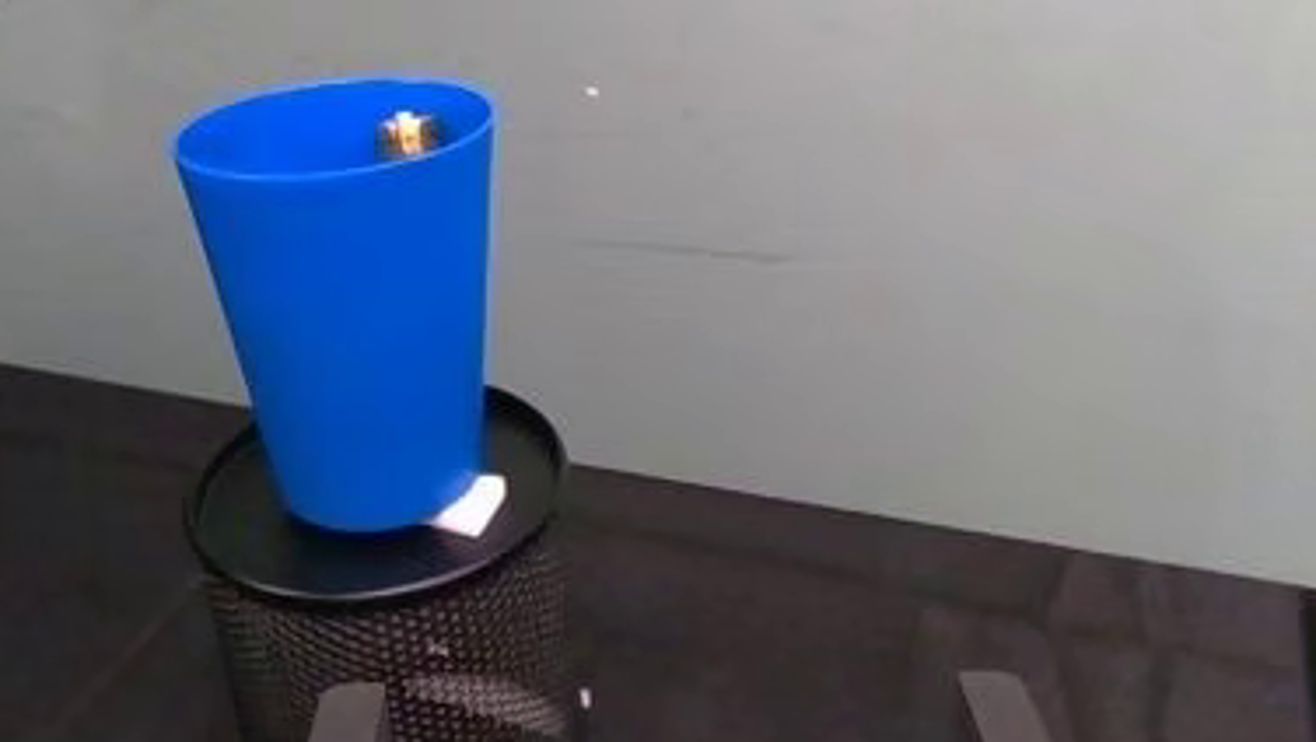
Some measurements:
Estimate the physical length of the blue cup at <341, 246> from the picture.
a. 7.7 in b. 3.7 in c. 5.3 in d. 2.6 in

b.

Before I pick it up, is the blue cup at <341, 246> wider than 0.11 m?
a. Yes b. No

b.

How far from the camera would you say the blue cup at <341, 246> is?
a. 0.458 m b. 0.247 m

b.

